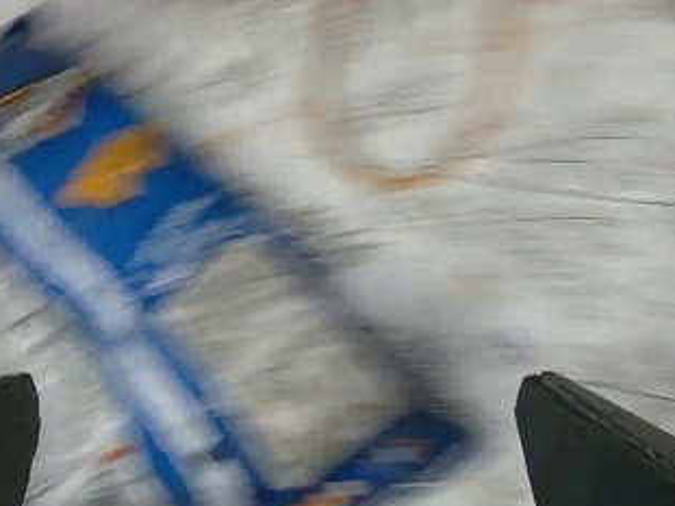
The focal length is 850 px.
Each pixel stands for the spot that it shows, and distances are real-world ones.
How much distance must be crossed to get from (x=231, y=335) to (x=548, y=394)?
0.221 metres

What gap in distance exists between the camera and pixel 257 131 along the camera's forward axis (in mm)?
366

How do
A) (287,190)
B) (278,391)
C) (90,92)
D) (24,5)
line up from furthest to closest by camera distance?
(24,5)
(90,92)
(287,190)
(278,391)

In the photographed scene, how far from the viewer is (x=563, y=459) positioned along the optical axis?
128 millimetres

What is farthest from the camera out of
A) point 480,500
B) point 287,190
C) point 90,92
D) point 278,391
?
point 90,92

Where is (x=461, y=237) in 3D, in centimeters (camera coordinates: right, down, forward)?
(4.5, -0.5, 31.8)

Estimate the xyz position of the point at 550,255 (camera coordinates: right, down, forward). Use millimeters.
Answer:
(74, 1, 303)

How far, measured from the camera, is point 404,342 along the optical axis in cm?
31.5

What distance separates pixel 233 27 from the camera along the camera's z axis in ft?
1.266

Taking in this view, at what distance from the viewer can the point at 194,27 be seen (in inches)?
15.56

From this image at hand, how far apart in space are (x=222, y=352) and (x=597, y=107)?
0.558 ft

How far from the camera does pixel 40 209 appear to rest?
0.389m

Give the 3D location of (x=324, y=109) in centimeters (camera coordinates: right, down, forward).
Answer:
(-0.6, -5.9, 35.6)

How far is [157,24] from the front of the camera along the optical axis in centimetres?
40.4

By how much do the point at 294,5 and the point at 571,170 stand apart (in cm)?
14.6

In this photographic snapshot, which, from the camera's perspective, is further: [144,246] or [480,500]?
[144,246]

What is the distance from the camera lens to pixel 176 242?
36.0 centimetres

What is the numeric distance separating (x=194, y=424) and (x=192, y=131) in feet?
0.428

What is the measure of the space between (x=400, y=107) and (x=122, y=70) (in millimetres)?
145

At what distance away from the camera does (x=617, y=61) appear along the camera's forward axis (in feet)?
1.031

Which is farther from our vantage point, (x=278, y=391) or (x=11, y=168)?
(x=11, y=168)

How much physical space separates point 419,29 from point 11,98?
0.192 meters

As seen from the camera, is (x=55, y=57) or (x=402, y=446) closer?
(x=402, y=446)
